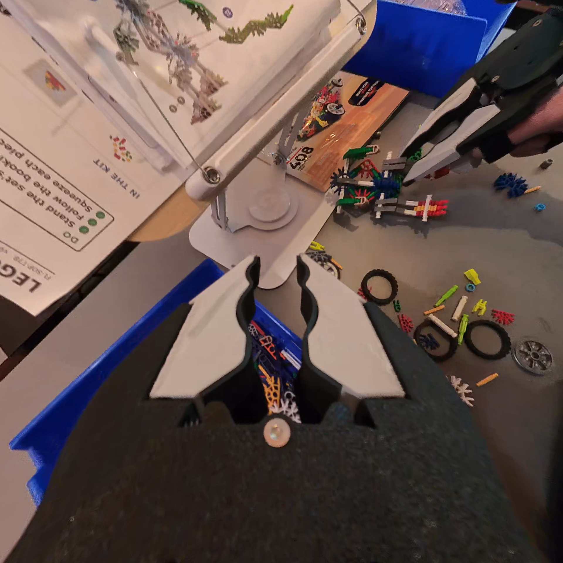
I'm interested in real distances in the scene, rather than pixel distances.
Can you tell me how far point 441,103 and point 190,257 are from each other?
1.216ft

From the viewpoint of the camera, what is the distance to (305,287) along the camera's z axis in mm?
103

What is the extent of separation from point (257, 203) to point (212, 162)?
0.20 metres

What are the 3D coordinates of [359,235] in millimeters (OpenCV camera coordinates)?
(110, -65, 331)

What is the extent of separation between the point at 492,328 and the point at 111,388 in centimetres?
35.8

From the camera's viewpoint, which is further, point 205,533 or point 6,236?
point 6,236

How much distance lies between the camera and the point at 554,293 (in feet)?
0.92

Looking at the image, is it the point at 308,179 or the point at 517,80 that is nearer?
the point at 517,80

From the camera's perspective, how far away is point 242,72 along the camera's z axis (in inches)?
6.50

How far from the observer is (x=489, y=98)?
0.836 feet

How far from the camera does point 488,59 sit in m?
0.24

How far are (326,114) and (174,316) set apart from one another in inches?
17.70

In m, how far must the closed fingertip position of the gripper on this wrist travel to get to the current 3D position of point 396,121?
0.40

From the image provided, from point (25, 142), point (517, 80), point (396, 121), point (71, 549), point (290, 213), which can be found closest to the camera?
point (71, 549)

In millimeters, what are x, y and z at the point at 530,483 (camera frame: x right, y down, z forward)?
(237, 193, 225)

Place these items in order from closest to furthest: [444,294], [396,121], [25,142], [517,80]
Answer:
[25,142] → [517,80] → [444,294] → [396,121]

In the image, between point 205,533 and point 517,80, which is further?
point 517,80

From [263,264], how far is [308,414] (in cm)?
18.8

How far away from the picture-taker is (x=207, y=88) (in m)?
0.16

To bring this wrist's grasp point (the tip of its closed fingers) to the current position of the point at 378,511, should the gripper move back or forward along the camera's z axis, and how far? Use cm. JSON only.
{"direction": "back", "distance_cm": 11.1}

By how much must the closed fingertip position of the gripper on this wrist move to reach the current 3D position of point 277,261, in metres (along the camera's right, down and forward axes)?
(-0.006, -0.012, 0.173)

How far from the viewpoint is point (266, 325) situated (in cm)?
25.2

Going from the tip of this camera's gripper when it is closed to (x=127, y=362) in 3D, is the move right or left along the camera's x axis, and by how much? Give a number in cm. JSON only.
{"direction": "left", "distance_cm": 4.6}

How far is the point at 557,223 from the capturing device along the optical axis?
309 millimetres

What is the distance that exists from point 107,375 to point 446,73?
0.60 m

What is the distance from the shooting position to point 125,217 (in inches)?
6.03

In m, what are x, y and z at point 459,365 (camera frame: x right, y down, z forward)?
(0.199, 0.094, 0.264)
